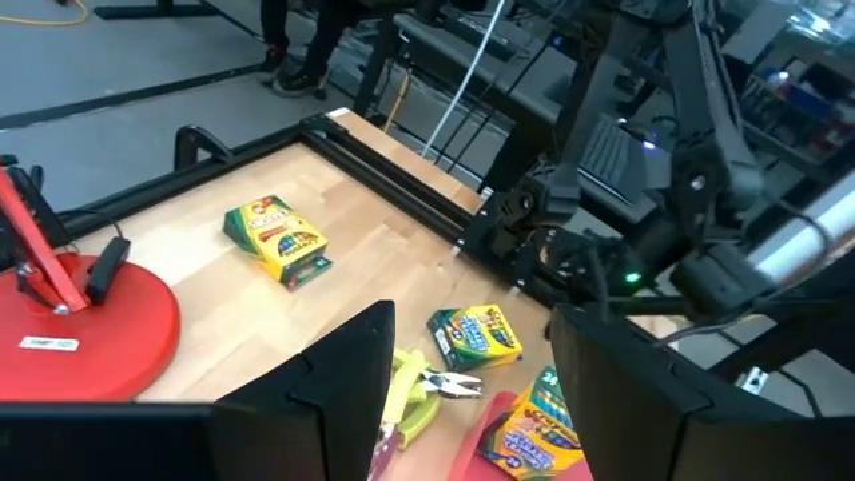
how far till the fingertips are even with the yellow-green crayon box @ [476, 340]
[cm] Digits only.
35.1
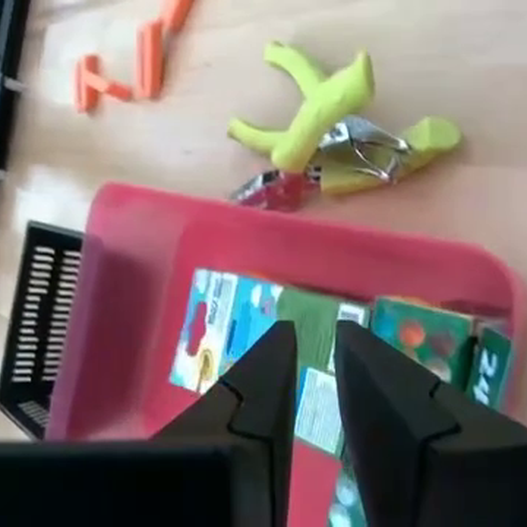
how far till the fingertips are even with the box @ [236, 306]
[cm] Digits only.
14.6
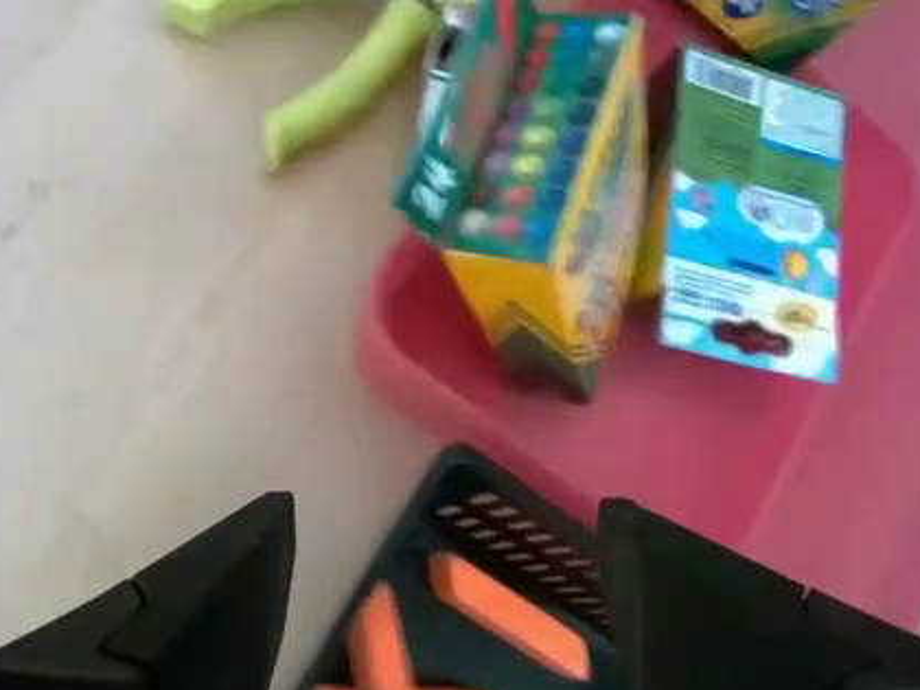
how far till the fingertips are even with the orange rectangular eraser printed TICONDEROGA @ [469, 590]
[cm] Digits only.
9.6
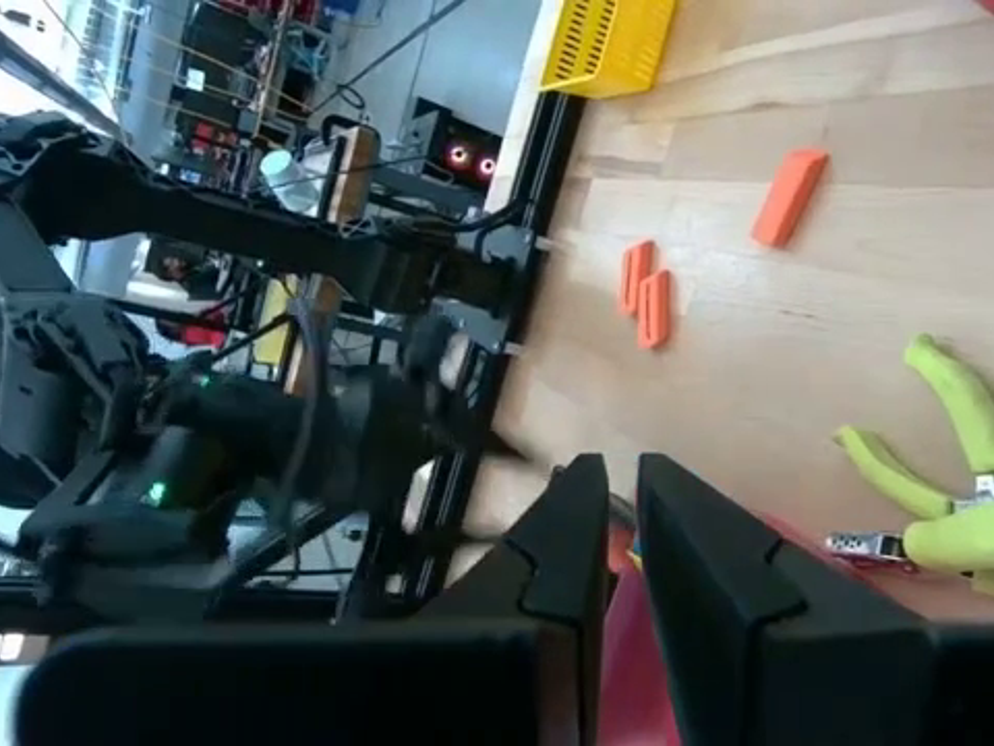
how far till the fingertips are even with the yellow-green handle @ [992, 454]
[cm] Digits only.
13.1
